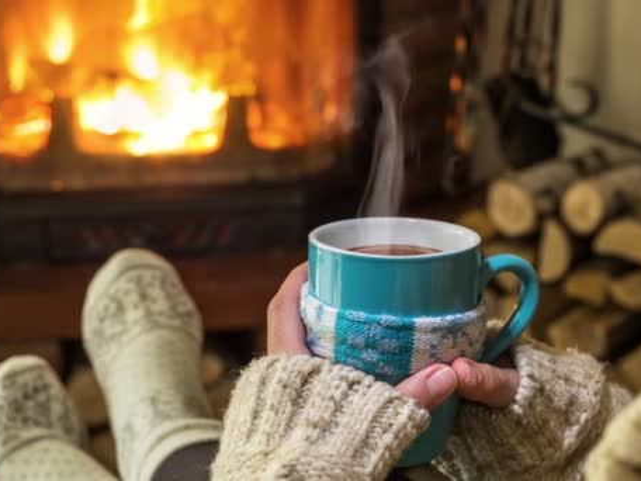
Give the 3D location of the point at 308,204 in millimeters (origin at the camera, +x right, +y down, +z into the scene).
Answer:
(-19, -56, 1614)

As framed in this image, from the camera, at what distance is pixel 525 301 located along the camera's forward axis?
70 cm

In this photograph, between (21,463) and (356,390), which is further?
(21,463)

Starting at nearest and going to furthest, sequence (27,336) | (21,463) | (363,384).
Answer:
(363,384), (21,463), (27,336)

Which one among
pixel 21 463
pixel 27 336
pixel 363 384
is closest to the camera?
pixel 363 384

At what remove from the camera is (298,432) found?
635 millimetres

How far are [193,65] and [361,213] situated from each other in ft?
2.80

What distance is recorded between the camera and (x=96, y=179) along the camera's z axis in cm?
157

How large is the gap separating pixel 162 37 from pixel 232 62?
4.5 inches

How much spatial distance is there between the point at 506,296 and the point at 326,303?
95cm

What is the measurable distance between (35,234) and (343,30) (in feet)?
1.88

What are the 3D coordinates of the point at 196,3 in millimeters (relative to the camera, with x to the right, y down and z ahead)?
(-189, -360, 1560)

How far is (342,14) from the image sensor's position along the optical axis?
63.8 inches

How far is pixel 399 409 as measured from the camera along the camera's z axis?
0.63 meters

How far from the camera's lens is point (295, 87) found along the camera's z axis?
1634mm

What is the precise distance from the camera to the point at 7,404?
3.90 ft

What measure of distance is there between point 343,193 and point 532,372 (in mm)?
965

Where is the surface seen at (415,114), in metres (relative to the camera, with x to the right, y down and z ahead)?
(0.16, -0.22, 1.79)

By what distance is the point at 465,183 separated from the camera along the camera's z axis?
6.22 feet

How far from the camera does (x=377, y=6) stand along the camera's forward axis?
1.62 m

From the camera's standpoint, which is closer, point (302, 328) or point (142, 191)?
point (302, 328)

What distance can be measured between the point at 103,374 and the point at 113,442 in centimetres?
25
